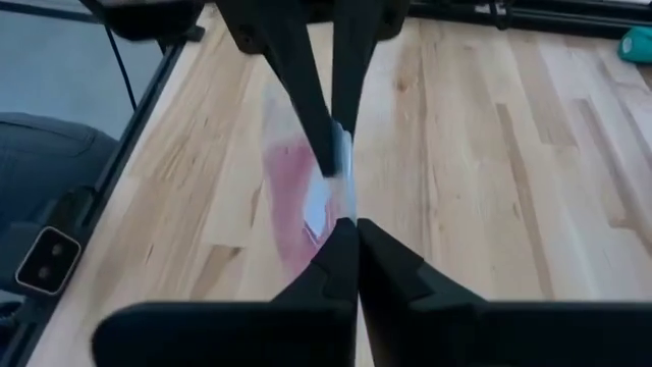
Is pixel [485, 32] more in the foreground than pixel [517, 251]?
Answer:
no
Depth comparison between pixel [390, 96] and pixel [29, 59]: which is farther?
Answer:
pixel [29, 59]
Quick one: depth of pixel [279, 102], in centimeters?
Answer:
approx. 38.9 centimeters
